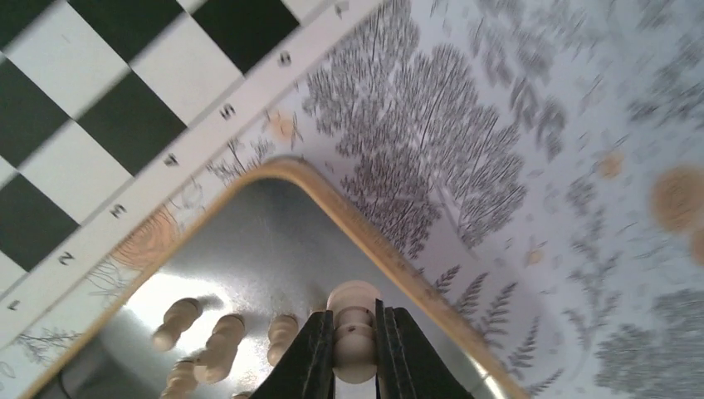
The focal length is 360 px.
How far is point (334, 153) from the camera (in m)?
0.183
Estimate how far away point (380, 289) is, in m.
0.198
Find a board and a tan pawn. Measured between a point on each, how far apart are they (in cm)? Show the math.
Board: at (138, 79), depth ~ 16.6 cm
Tan pawn: at (184, 311), depth ~ 18.1 cm
Offset in the image plane ~ 11.4 cm
Depth offset = 18.1 - 16.6 = 1.5 cm
Straight-line distance = sqrt(offset in the image plane**2 + depth offset**2) = sqrt(11.4**2 + 1.5**2) = 11.5 cm
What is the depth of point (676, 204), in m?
0.208
